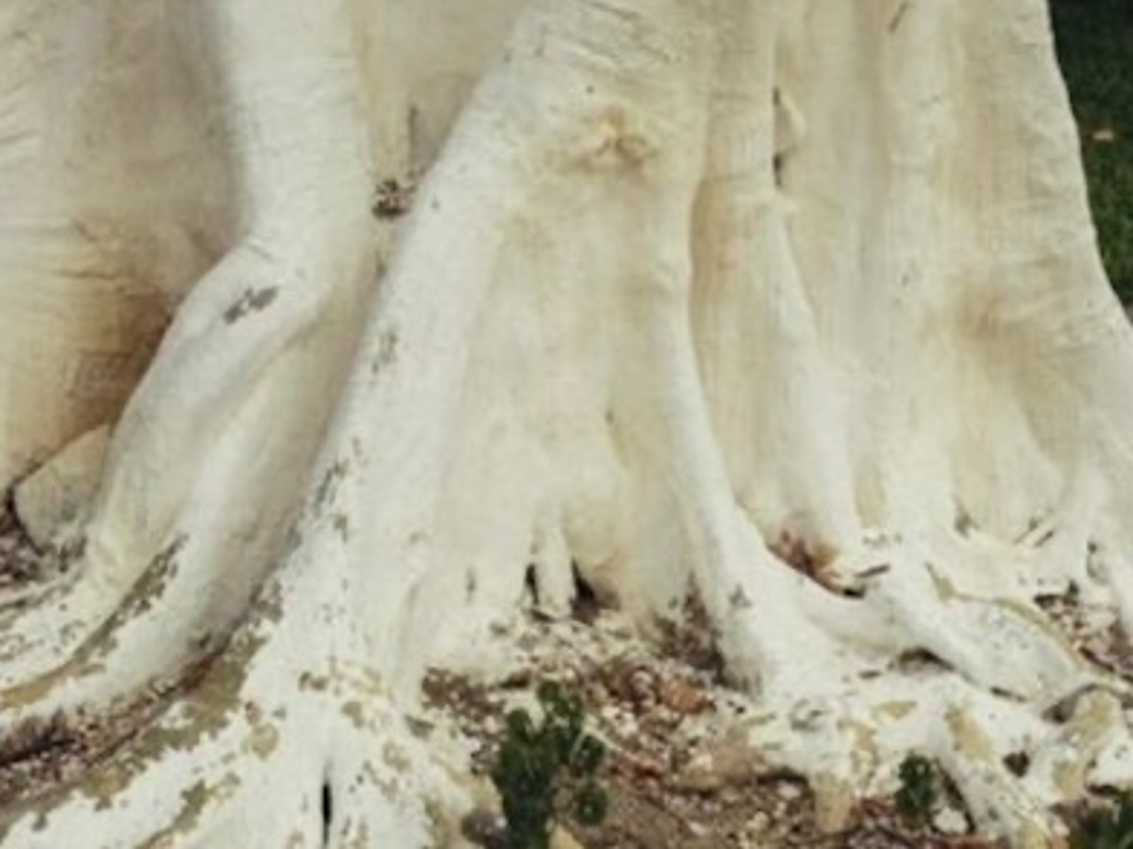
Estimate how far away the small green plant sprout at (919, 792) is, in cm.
470.7
